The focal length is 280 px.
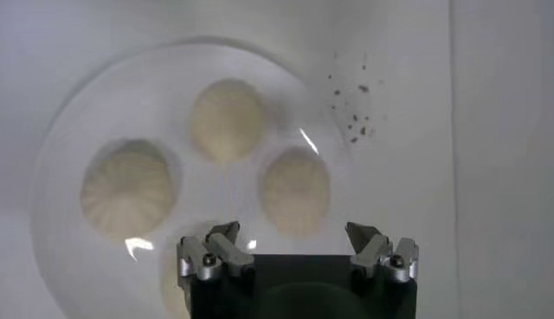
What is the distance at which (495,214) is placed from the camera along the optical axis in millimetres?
426

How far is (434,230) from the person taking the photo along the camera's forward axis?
1.296 ft

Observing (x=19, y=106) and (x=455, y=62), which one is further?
(x=455, y=62)

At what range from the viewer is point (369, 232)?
0.634 feet

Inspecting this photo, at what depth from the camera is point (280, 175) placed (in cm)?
33.2

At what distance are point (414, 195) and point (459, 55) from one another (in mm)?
224

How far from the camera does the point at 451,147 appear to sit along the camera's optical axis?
0.410 meters

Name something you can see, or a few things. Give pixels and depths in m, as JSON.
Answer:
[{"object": "baozi", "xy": [296, 190], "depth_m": 0.335}]

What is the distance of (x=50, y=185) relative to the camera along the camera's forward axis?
254 millimetres

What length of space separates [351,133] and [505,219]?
29.0cm

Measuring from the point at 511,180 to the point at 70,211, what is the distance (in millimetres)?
583

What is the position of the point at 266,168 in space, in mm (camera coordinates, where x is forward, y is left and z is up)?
(328, 16, -9)

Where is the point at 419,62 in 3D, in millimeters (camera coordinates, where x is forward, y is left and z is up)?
(402, -198, 139)

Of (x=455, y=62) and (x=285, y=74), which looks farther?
(x=455, y=62)

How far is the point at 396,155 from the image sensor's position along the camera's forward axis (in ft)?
1.259

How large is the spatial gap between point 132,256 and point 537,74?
64.6cm

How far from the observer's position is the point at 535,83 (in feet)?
1.515

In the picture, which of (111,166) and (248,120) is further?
(248,120)
